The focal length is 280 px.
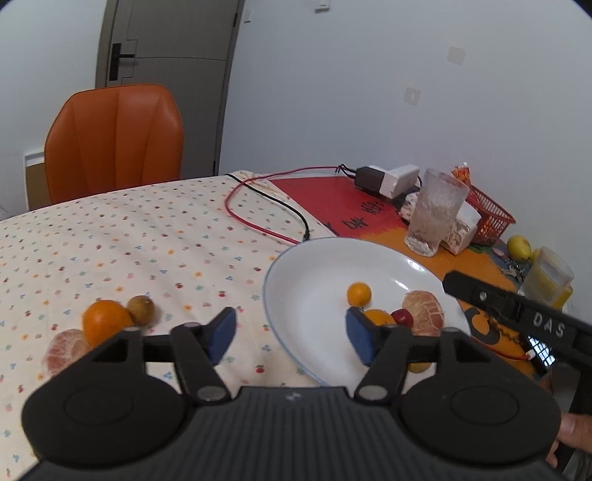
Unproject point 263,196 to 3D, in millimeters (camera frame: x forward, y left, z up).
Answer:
(465, 49, 87)

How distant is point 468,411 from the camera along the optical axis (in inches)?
1.78

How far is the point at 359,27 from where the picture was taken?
755mm

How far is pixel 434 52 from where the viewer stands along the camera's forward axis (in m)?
0.584

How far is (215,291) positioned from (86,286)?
0.474 ft

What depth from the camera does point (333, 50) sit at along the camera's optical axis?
0.881m

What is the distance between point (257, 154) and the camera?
4.861 feet

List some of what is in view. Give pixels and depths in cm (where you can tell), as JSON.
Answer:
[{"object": "small red fruit", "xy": [402, 317], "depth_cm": 24.5}, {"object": "frosted glass", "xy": [435, 211]}, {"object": "red-and-black cable", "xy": [257, 227]}, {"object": "tablecloth", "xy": [130, 237], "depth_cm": 30.9}, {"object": "orange chair", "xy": [115, 141], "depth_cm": 72.3}, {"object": "white plate", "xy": [296, 281], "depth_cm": 27.2}]

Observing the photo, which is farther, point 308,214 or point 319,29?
point 319,29

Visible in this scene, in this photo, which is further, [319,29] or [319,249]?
[319,29]

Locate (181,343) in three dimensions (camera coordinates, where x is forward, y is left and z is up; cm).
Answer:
(8.3, 3.7, -3.2)

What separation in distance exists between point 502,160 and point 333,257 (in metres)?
0.601

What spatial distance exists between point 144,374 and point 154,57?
183.2 cm

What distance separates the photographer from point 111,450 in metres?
0.034

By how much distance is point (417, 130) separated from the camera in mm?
725

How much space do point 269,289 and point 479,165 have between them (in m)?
0.690

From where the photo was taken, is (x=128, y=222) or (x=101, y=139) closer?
(x=128, y=222)

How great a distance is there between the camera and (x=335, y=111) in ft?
3.184
